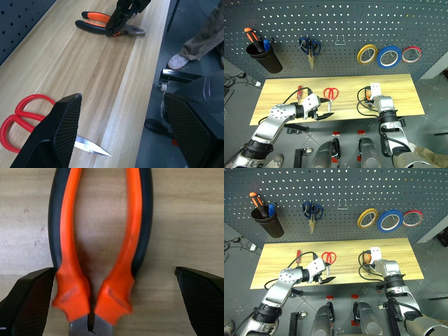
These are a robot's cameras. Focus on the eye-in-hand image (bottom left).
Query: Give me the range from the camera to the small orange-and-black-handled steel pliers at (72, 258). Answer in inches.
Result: 3.5
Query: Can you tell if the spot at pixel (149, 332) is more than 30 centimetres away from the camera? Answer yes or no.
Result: no
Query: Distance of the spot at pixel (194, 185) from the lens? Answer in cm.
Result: 11.0
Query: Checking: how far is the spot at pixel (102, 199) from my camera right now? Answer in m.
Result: 0.103
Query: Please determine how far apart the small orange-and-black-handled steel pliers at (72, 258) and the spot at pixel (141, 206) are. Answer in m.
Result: 0.043
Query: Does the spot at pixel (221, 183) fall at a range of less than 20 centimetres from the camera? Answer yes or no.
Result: yes
